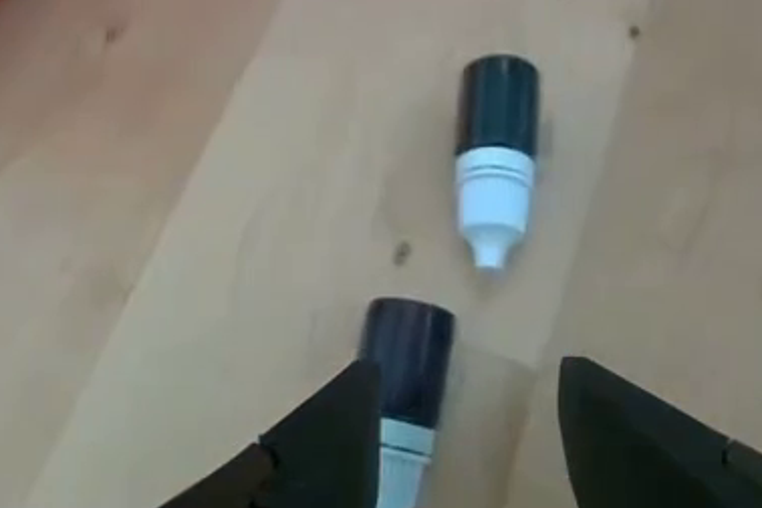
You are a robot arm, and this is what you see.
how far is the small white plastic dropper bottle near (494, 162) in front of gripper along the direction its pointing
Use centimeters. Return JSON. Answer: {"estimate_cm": 4.0}
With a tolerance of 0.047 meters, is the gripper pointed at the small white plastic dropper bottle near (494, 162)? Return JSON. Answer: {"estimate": true}
